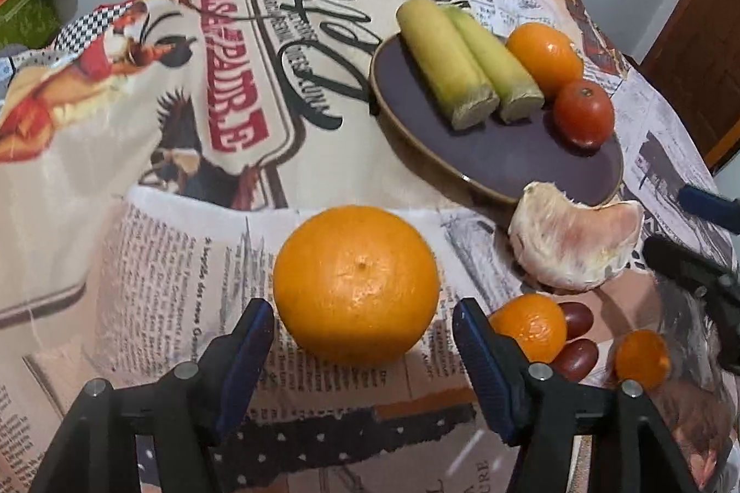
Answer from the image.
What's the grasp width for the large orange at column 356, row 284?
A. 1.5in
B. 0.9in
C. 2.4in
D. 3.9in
C
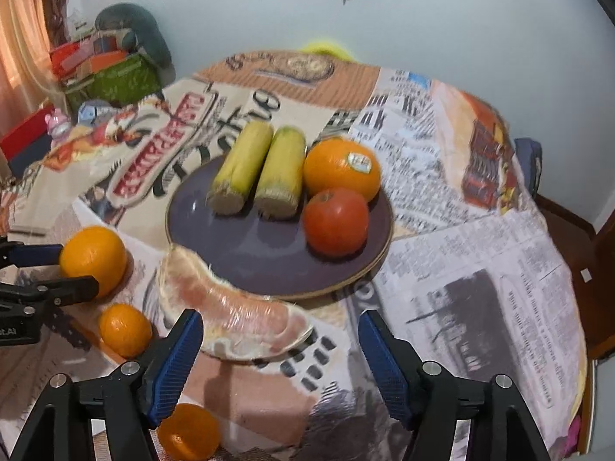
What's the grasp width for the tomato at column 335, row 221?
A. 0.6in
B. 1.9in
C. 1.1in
B
